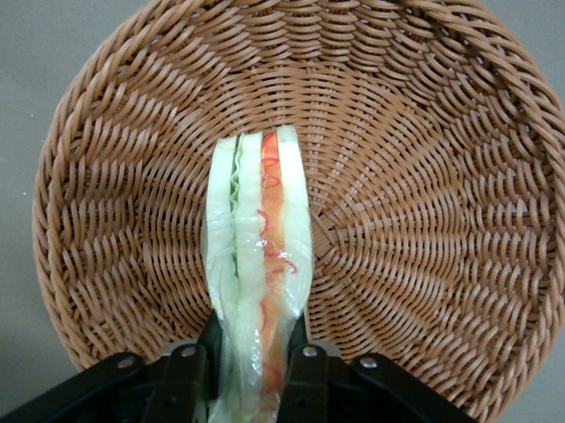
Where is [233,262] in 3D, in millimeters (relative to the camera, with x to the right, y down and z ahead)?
(-23, 20, 150)

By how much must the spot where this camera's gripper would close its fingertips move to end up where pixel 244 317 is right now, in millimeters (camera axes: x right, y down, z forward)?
(-4, -11, -23)

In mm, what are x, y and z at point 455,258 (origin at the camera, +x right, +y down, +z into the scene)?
(111, 28, 222)

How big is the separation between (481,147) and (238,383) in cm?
18.4

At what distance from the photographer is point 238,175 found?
0.169 m

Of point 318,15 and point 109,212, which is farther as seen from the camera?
point 109,212

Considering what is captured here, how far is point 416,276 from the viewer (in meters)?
0.225

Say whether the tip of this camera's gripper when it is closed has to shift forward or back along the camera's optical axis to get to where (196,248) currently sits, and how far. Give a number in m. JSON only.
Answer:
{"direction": "forward", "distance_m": 0.060}

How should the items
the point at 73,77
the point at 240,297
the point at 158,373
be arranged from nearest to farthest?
the point at 158,373, the point at 240,297, the point at 73,77

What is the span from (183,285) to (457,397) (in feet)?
0.605

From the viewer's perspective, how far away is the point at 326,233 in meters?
0.225

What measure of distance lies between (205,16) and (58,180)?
0.113 meters

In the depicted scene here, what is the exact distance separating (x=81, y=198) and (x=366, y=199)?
16.9 cm

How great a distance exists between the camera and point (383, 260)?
226 millimetres

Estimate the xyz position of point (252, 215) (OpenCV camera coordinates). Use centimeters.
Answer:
(-1.5, 0.0, 15.6)

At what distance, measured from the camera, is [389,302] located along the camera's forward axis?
23.0 centimetres

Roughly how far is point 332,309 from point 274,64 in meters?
0.162

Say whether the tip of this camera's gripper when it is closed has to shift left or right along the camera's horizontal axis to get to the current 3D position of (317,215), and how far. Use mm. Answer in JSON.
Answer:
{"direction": "right", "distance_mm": 33}

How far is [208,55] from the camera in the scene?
0.623 ft

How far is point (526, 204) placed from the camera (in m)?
0.190

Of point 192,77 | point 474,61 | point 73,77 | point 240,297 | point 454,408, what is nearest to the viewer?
point 454,408

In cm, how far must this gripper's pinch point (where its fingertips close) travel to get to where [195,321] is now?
8.6

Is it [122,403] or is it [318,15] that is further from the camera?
[318,15]

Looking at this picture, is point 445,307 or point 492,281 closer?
point 492,281

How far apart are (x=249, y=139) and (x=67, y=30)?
0.146 meters

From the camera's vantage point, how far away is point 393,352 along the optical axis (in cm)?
23.6

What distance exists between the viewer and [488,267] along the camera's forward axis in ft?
0.695
